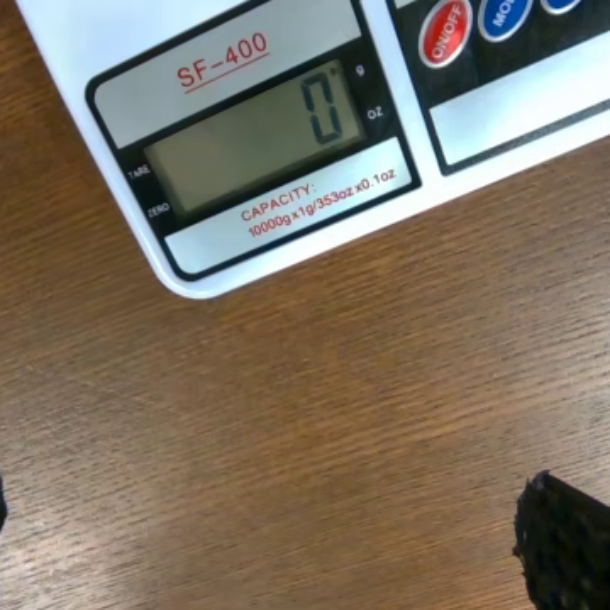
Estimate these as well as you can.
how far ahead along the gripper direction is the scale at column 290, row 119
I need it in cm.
7.0
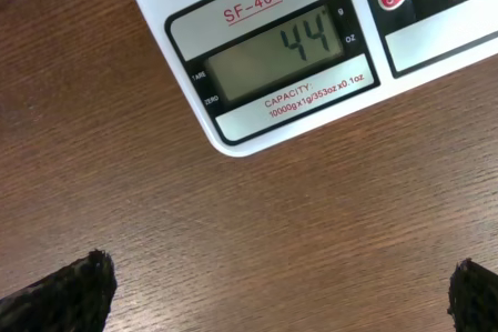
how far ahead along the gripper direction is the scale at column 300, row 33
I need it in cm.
7.2
